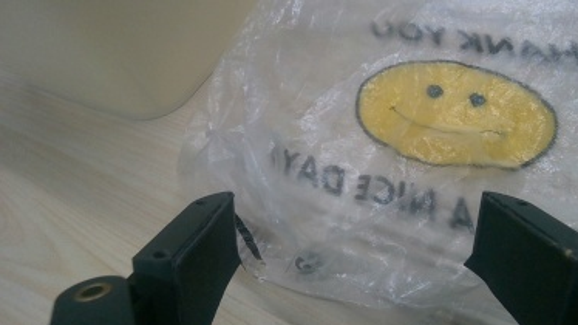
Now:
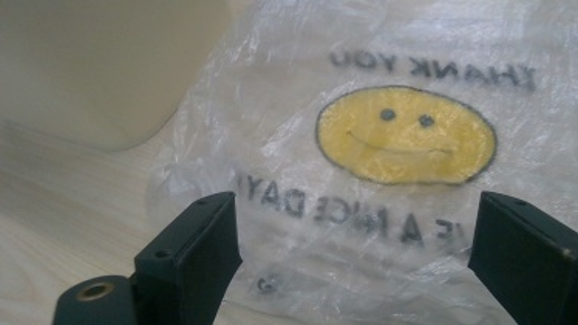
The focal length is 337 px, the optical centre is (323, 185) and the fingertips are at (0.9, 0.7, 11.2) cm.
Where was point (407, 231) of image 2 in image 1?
[457, 216]
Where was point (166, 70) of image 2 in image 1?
[204, 31]
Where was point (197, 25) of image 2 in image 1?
out of view
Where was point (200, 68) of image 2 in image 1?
[237, 32]
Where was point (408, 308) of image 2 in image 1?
[465, 298]
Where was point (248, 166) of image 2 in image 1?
[286, 138]
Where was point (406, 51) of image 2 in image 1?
[458, 22]
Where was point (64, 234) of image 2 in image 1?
[90, 204]
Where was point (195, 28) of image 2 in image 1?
out of view
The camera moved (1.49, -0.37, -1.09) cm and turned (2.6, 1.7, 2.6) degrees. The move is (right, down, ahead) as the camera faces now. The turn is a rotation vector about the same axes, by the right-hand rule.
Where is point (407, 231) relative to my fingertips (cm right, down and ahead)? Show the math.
In image 1: (457, 216)
Lens distortion: small
With the camera's turn undone = (457, 216) rotated by (-2.6, -1.7, -2.6) degrees = (448, 225)
Parallax in x = 448 - 407 = 41 px
Pixels from centre = 448 - 323 = 125 px
Depth = (focal length * move right - pixels from centre * move ahead) / parallax = (337 * 1.49 - 125 * (-1.09)) / 41 = (502.13 - (-136.25)) / 41 = 638.38 / 41 = 15.6 cm
Right of the camera = (x - centre x) * depth / focal length = (407 - 323) * 15.6 / 337 = 3.9 cm
Down from the camera = (y - centre y) * depth / focal length = (231 - 185) * 15.6 / 337 = 2.1 cm
Offset = (right, down, depth) - fingertips = (3.9, 2.1, 15.6) - (0.9, 0.7, 11.2) = (3.0, 1.4, 4.4) cm
Would the fingertips close on that exact spot? no
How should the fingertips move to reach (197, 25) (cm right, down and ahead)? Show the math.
In image 1: out of view, so can't triangulate
Depth by eye ≈ 21.4 cm
Right of the camera = (x - centre x) * depth / focal length = (197 - 323) * 21.4 / 337 = -8.0 cm
Down from the camera = (y - centre y) * depth / focal length = (25 - 185) * 21.4 / 337 = -10.2 cm
Offset = (right, down, depth) - fingertips = (-8.0, -10.2, 21.4) - (0.9, 0.7, 11.2) = (-8.9, -10.9, 10.2) cm
Would the fingertips close on that exact spot? no
